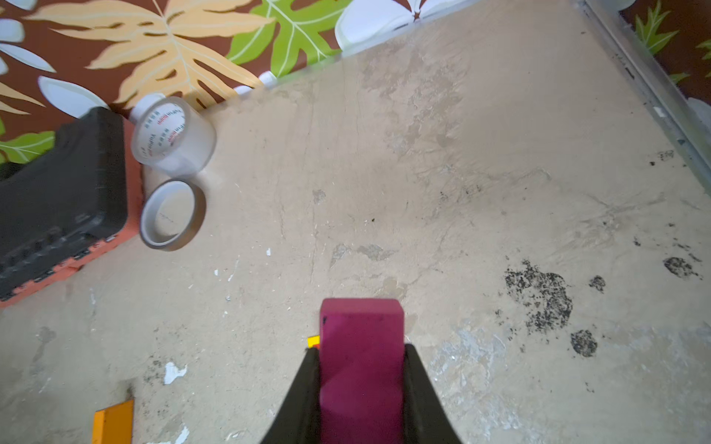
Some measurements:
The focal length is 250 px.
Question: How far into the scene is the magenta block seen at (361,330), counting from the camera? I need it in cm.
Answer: approximately 8.3 cm

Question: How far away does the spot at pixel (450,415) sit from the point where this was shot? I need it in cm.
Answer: approximately 21.2 cm

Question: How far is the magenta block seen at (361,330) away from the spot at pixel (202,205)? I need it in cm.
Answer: approximately 32.2 cm

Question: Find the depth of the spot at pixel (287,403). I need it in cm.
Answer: approximately 6.7 cm

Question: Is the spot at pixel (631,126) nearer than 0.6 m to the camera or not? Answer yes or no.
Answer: yes

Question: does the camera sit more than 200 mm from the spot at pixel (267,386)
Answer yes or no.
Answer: yes

